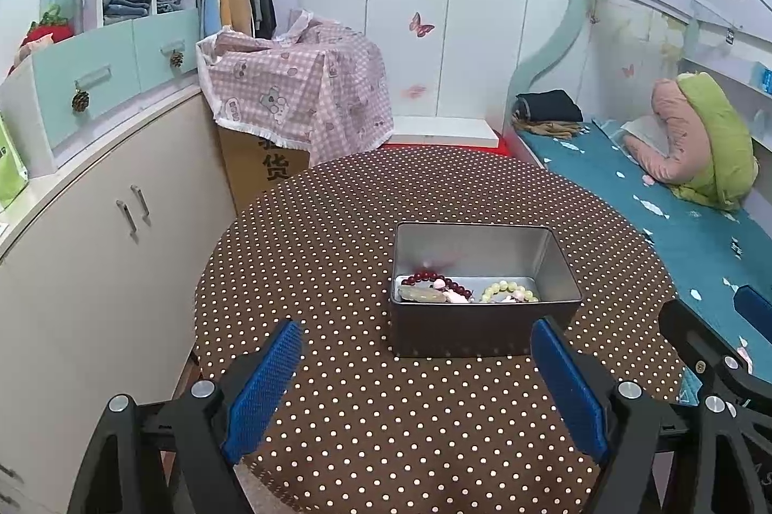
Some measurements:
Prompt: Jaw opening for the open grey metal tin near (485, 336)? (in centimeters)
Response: 11.9

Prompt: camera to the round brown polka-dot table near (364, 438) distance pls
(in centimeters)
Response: 20.3

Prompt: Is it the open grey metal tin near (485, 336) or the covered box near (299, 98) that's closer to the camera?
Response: open grey metal tin

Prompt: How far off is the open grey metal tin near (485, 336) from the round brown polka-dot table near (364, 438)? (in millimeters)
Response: 120

